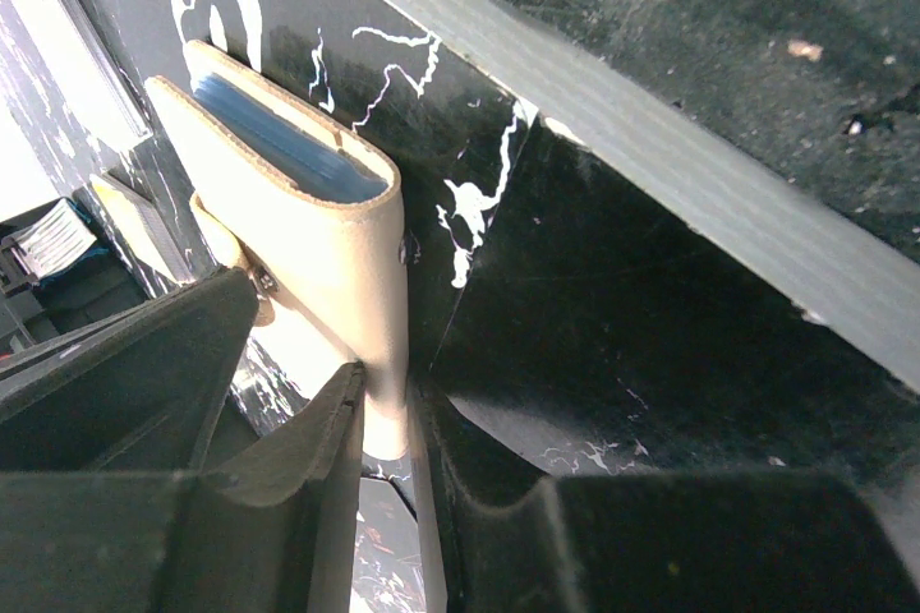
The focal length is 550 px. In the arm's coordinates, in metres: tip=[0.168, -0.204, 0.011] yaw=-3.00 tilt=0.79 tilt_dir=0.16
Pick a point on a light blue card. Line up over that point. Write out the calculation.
Light blue card: pixel (284, 143)
Going straight down, the gripper lands at: (385, 377)
Gap right in the picture ~ -0.031 m
Gap up in the picture ~ 0.059 m
Picture right, in the arm's axes = (cos(yaw), sin(yaw)) = (cos(-3.00), sin(-3.00)) = (-0.990, -0.141)
Picture up, in the arm's axes = (-sin(yaw), cos(yaw)) = (0.141, -0.990)
Move = gap right * picture right + gap up * picture up = -0.031 * (-0.990, -0.141) + 0.059 * (0.141, -0.990) = (0.039, -0.054) m
Goal = tip + move = (0.168, -0.204) + (0.039, -0.054) = (0.207, -0.258) m
Distance to move = sqrt(0.039**2 + (-0.054)**2) = 0.067 m
Lined up already (within 0.02 m)? 0.067 >= 0.02, so no
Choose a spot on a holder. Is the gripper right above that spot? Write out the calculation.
Holder: pixel (335, 256)
Going straight down, the gripper lands at: (385, 377)
Gap right in the picture ~ -0.005 m
Gap up in the picture ~ 0.049 m
Picture right, in the arm's axes = (cos(yaw), sin(yaw)) = (cos(-3.00), sin(-3.00)) = (-0.990, -0.141)
Picture up, in the arm's axes = (-sin(yaw), cos(yaw)) = (0.141, -0.990)
Move = gap right * picture right + gap up * picture up = -0.005 * (-0.990, -0.141) + 0.049 * (0.141, -0.990) = (0.012, -0.048) m
Goal = tip + move = (0.168, -0.204) + (0.012, -0.048) = (0.180, -0.252) m
Distance to move = sqrt(0.012**2 + (-0.048)**2) = 0.049 m
Lined up (within 0.02 m)? 0.049 >= 0.02, so no
